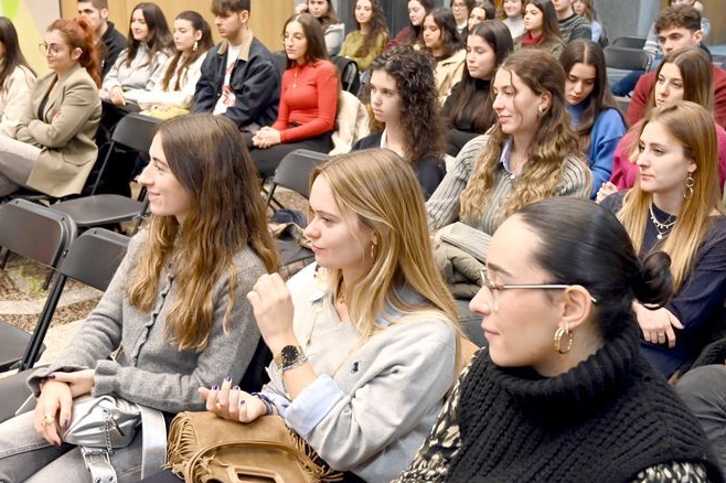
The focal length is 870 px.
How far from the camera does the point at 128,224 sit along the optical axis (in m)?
5.50

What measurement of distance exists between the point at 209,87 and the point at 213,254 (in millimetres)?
3881

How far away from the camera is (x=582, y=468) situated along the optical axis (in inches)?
53.3

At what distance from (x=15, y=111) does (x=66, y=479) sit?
12.2 ft

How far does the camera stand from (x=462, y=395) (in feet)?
5.36

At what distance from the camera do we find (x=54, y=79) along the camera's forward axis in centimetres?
514

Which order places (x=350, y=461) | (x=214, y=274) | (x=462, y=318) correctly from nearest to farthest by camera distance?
(x=350, y=461), (x=214, y=274), (x=462, y=318)

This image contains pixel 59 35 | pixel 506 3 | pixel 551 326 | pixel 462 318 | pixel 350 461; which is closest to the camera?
pixel 551 326

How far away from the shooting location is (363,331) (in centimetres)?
199

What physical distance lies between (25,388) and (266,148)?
9.88 feet

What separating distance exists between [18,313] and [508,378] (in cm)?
353

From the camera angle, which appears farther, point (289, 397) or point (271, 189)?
point (271, 189)

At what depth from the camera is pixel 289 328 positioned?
2.06 meters

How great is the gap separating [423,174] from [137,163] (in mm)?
2577

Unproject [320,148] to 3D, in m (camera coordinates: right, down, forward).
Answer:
(-0.27, -0.58, 5.45)

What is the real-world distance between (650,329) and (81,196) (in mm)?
3736

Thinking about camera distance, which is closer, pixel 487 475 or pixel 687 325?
pixel 487 475

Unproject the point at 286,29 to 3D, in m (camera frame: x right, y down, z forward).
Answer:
(-0.47, -1.31, 5.39)

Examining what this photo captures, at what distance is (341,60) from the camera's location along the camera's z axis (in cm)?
668

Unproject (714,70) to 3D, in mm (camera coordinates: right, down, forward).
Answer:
(1767, -863, 4460)

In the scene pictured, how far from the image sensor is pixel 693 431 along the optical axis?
133 cm

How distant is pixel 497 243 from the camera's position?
59.3 inches

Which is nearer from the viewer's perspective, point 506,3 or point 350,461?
point 350,461
